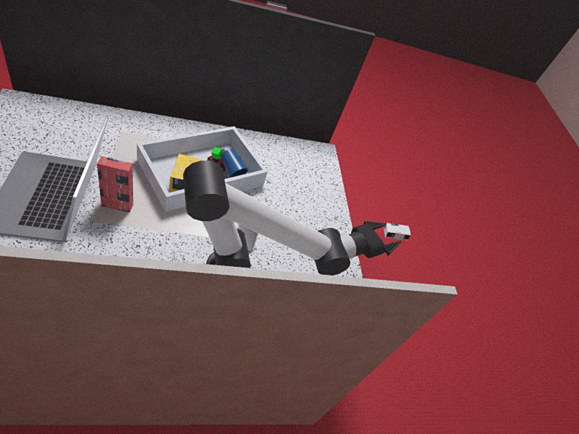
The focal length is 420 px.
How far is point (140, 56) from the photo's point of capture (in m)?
1.578

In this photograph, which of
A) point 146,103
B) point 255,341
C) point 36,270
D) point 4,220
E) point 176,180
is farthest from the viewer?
point 146,103

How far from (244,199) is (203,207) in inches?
4.23

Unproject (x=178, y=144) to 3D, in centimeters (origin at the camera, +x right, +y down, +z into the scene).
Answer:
(-40.4, -26.5, 151.6)

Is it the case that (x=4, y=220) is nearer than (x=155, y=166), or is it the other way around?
(x=4, y=220)

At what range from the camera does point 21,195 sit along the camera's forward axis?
1.249 metres

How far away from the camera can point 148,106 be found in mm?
1747

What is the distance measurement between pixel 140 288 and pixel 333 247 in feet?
1.795

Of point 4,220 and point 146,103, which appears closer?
point 4,220

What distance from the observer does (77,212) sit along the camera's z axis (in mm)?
1272

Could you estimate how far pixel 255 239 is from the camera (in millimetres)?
1378

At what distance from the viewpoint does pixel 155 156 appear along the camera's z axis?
59.14 inches

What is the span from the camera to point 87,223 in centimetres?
126.0

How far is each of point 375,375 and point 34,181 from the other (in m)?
1.596

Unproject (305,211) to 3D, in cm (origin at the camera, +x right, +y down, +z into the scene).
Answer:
(5.7, -2.0, 153.3)

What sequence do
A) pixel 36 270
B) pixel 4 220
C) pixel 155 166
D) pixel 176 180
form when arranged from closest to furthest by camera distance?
pixel 36 270 < pixel 4 220 < pixel 176 180 < pixel 155 166

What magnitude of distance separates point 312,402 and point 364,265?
3.301ft

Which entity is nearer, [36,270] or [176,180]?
[36,270]

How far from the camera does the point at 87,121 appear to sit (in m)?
1.540

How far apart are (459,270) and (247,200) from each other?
1.925 metres

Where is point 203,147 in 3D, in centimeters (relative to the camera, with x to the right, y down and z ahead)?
(-33.0, -26.6, 160.2)

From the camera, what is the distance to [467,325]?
7.434 feet

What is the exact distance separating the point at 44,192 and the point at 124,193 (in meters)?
0.251
